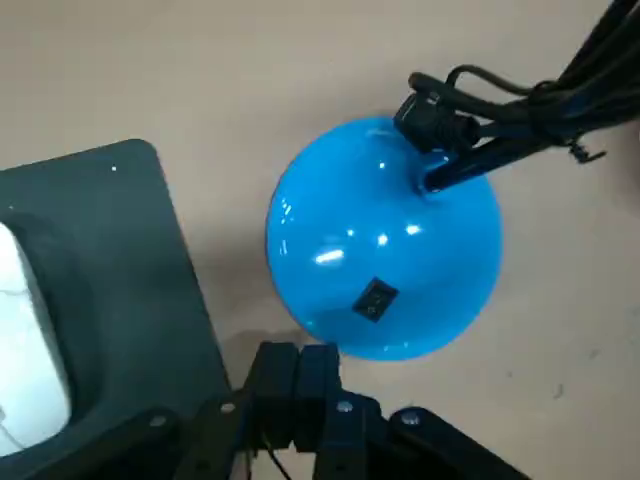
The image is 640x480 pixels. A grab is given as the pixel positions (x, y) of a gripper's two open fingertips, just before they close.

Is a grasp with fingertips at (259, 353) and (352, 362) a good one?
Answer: No

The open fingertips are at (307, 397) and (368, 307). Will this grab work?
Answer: No

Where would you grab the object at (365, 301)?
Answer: [[336, 277], [393, 313]]

